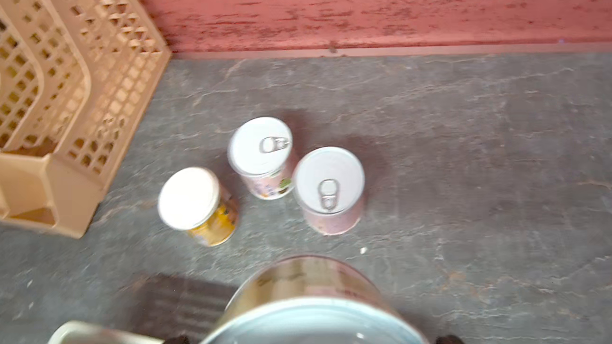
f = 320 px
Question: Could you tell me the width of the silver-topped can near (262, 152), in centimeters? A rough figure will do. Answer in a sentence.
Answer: The estimated width of the silver-topped can near (262, 152) is 7 cm.

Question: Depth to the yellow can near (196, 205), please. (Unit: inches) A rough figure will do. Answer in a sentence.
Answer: The yellow can near (196, 205) lies at roughly 13 in from the camera.

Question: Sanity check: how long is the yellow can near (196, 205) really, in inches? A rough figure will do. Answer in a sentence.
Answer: The object referred to as the yellow can near (196, 205) is roughly 4 in long.

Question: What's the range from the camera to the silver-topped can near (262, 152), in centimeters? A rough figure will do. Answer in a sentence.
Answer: The silver-topped can near (262, 152) appears at a camera distance of 37 cm.

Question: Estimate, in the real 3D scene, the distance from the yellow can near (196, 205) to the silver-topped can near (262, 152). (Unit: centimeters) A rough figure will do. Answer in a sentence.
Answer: In the real scene, the yellow can near (196, 205) and the silver-topped can near (262, 152) are separated by 9 cm, point to point.

